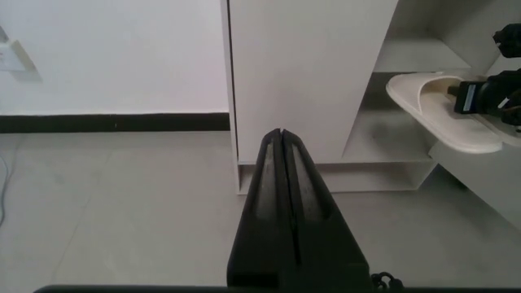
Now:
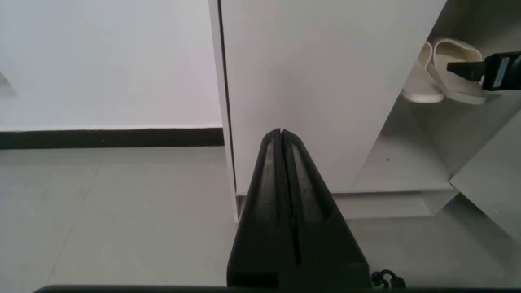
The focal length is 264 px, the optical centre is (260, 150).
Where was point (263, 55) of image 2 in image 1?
[265, 31]
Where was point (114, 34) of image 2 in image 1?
[133, 25]
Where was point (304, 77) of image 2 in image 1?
[298, 50]
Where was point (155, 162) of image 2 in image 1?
[164, 144]
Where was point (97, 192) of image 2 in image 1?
[111, 169]
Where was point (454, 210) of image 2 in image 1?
[436, 181]
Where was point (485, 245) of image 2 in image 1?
[461, 213]
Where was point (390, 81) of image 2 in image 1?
[368, 55]
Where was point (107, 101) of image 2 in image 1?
[123, 87]
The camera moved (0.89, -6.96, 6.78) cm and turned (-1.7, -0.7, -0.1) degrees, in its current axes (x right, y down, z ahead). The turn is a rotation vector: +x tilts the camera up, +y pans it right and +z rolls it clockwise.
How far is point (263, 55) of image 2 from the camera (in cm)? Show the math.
In image 1: (265, 31)
Lens distortion: small
With the camera's turn undone = (265, 31) rotated by (1.7, 0.7, 0.1) degrees = (269, 21)
Disparity in y = 21 - 55 = -34 px
Pixels from centre = 21 - 150 = -129 px
Depth = (focal length · move down - pixels from centre · move ahead) / disparity = (264 · (-6.96) - (-129) · 6.78) / (-34) = (-1837.44 - (-874.62)) / (-34) = -962.82 / (-34) = 28.3 cm
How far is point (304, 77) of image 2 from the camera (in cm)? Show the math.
In image 1: (298, 50)
Lens distortion: small
With the camera's turn undone = (298, 50) rotated by (1.7, 0.7, 0.1) degrees = (302, 41)
Disparity in y = 41 - 77 = -36 px
Pixels from centre = 41 - 150 = -109 px
Depth = (focal length · move down - pixels from centre · move ahead) / disparity = (264 · (-6.96) - (-109) · 6.78) / (-36) = (-1837.44 - (-739.02)) / (-36) = -1098.42 / (-36) = 30.5 cm
